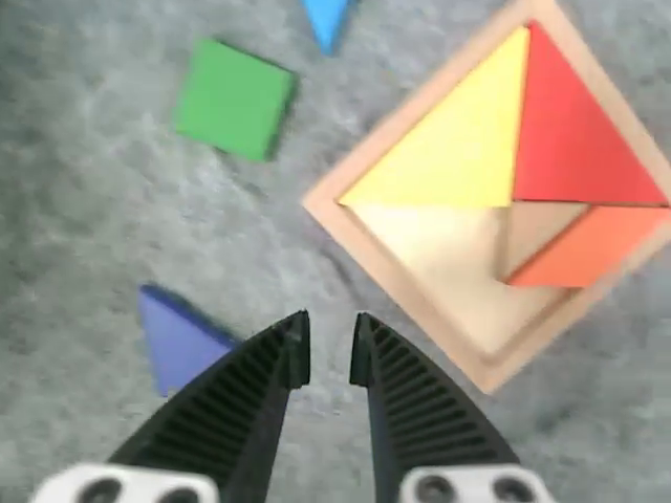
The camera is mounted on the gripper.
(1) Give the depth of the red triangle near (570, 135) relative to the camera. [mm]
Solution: about 185 millimeters
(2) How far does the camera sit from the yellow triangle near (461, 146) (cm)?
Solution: about 18.4 centimeters
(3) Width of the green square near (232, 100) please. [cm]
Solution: about 3.9 centimeters
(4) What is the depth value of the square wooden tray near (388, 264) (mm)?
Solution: about 195 millimeters
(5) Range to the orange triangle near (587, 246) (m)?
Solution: about 0.197 meters
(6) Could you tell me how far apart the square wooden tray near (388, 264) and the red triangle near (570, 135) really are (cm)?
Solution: about 8.6 centimeters
